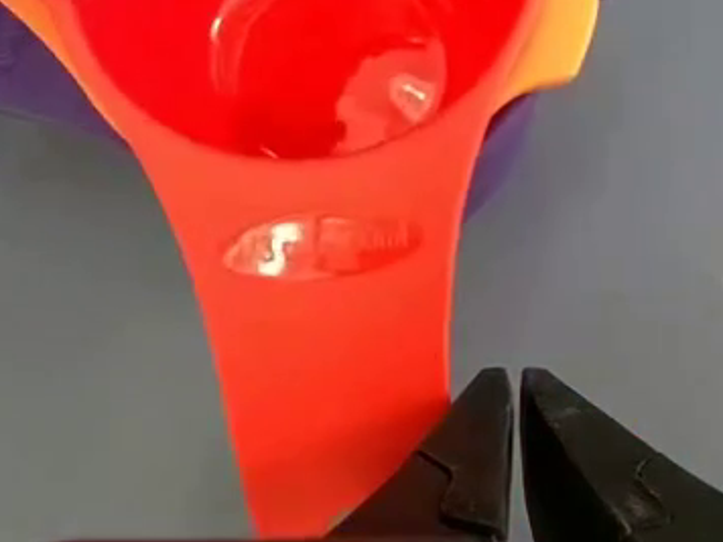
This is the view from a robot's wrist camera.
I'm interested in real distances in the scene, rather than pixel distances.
The distance separating the spot at <480, 429> and the spot at <108, 163> is roughly 13 cm.
The range from the camera to the spot at <606, 467> is 7 cm.
Seen from the camera, the spot at <76, 423> lies at a depth of 16 cm.
The depth of the spot at <717, 157> is 15 cm.
The spot at <480, 429> is at a depth of 8 cm.
